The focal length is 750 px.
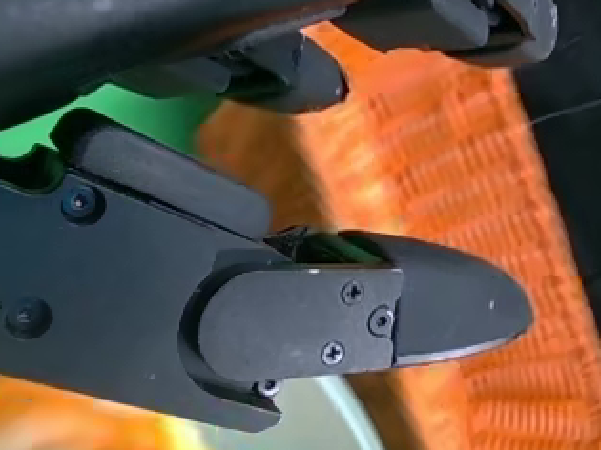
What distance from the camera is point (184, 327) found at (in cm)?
9.0

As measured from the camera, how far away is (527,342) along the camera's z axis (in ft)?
1.379

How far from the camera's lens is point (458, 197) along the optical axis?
0.415 m

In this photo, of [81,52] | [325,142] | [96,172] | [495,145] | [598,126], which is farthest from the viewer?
[598,126]

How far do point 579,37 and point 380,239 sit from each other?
0.741 metres

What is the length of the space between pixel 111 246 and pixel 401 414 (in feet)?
0.688

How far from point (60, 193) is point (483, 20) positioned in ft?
0.246

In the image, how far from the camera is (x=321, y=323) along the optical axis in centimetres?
9.5

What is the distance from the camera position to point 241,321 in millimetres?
90

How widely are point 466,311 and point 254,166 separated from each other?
7.70 inches

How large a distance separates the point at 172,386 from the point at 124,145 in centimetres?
2.7

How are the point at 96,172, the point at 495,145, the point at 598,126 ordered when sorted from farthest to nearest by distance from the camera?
1. the point at 598,126
2. the point at 495,145
3. the point at 96,172

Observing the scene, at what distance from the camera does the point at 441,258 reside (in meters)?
0.104

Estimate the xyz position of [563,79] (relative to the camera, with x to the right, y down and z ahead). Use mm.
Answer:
(286, -159, 780)

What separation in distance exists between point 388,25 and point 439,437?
195mm

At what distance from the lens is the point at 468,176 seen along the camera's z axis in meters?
0.411

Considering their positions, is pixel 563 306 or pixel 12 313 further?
pixel 563 306

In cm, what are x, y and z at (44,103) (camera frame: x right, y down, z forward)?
(-2.2, -1.1, 6.8)

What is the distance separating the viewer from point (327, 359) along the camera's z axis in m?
0.095

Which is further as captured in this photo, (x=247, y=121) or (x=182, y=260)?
(x=247, y=121)

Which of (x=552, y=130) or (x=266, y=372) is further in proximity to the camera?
(x=552, y=130)

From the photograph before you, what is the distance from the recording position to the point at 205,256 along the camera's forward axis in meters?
0.088

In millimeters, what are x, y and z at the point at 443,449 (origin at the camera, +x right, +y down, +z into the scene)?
(52, 82, 273)
